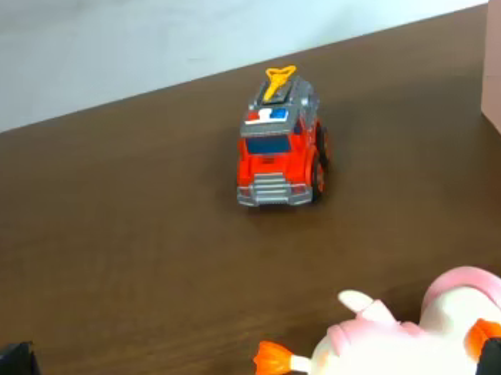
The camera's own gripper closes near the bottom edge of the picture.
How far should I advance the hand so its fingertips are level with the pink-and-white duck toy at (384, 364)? 7.2 cm
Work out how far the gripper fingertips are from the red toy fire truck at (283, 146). 24.0 cm
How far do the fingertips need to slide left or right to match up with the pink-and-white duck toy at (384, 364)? 5.2 cm right
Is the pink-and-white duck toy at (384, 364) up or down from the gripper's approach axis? down
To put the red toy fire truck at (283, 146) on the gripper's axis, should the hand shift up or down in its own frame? down
